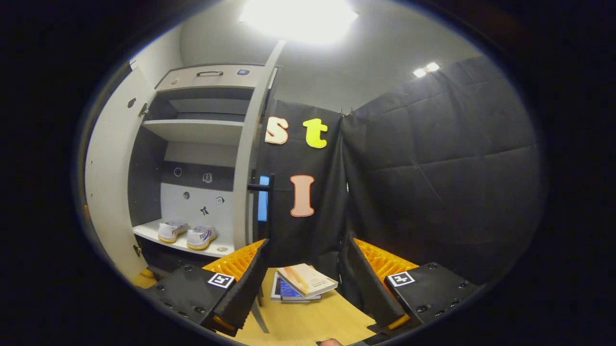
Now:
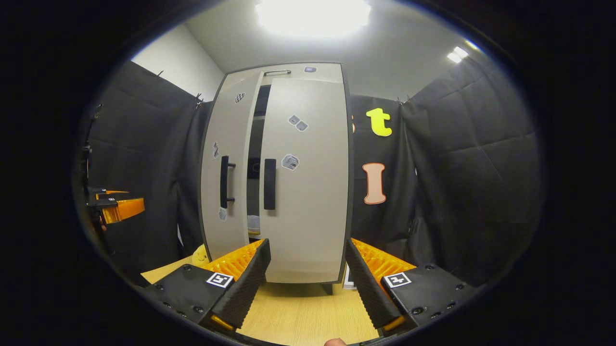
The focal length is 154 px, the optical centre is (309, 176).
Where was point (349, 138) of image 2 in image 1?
[256, 150]
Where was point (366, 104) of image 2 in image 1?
[306, 113]
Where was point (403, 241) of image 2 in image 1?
[335, 254]
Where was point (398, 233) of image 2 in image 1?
[330, 246]
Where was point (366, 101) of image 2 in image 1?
[306, 110]
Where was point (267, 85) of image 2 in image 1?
[197, 86]
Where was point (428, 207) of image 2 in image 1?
[360, 222]
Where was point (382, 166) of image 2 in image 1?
[311, 179]
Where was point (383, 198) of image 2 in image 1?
[311, 211]
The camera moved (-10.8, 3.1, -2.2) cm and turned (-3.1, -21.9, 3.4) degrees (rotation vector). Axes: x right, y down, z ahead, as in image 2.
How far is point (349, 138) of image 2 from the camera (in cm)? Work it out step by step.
In image 1: (256, 150)
Lens distortion: too large to triangulate
Depth ~ 42.5 cm
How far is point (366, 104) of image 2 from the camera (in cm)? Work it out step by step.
In image 1: (306, 113)
Lens distortion: too large to triangulate
Depth ~ 104.3 cm
